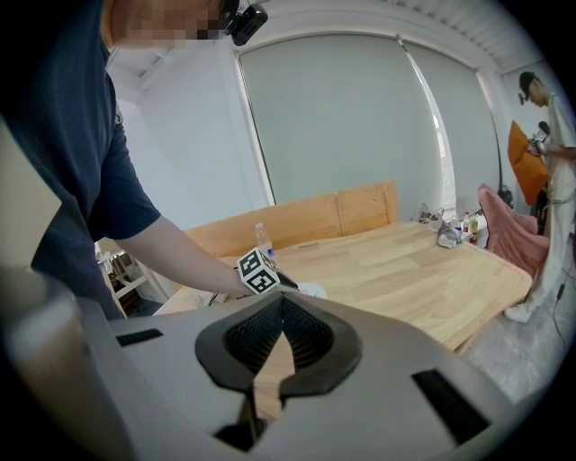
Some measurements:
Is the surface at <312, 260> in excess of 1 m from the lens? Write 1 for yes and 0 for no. 0
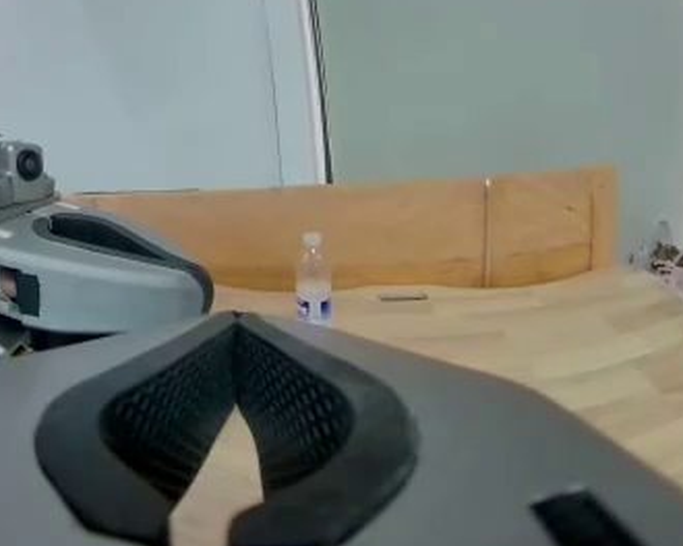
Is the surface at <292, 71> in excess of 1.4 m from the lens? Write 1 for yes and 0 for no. 0
